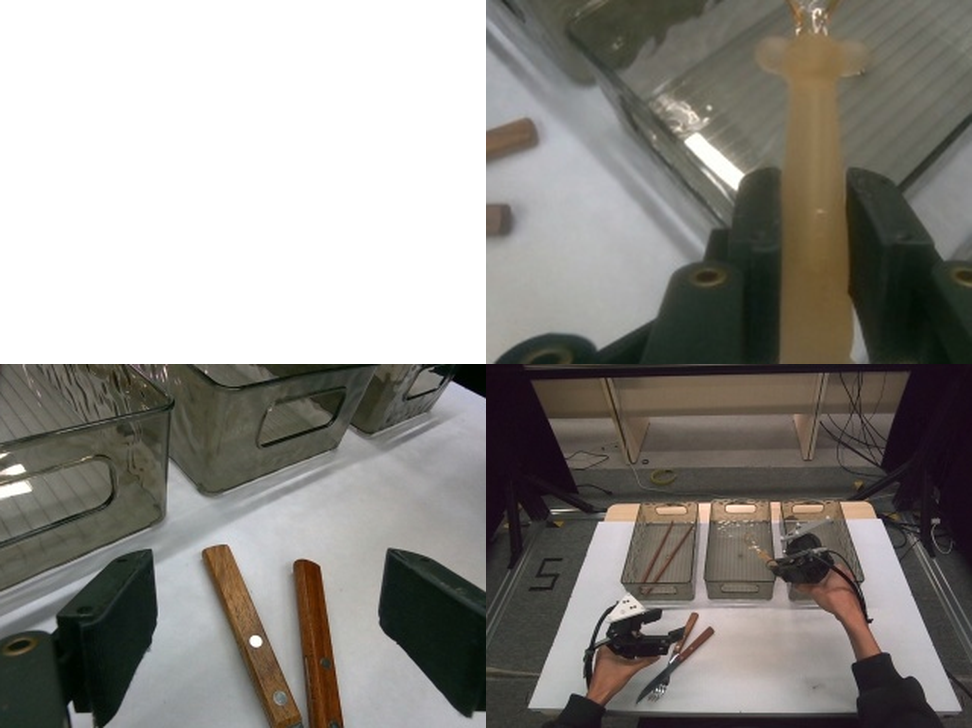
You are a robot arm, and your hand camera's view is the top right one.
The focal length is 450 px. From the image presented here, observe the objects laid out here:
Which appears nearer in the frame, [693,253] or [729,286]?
[729,286]

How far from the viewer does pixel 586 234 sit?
0.242 metres

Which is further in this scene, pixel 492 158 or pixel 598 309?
pixel 492 158

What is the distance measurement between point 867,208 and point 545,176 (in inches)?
8.61

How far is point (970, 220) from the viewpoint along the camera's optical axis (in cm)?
22.5

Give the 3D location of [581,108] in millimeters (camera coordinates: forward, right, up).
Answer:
(276, -87, 44)

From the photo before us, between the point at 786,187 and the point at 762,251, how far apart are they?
20 mm

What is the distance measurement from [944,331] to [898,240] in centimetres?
1.5

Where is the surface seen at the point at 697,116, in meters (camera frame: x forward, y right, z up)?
(0.265, -0.017, 0.038)

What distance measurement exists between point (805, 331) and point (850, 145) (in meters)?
0.184

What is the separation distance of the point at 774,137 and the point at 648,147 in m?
0.070

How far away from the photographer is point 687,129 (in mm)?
262

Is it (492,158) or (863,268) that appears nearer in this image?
(863,268)

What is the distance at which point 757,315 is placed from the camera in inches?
2.88

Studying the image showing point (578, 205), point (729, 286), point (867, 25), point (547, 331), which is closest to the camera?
point (729, 286)

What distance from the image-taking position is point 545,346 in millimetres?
62

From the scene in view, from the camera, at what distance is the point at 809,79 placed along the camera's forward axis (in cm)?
8.9

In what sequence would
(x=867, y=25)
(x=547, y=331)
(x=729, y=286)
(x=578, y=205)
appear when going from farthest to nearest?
(x=867, y=25) → (x=578, y=205) → (x=547, y=331) → (x=729, y=286)

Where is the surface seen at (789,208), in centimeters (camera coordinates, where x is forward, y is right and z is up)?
(8.5, 1.2, -0.5)

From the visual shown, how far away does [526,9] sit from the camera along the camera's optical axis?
23.3 centimetres

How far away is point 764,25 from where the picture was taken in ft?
0.951

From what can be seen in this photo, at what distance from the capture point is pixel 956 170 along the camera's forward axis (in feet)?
0.778

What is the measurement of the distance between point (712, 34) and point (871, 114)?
109mm
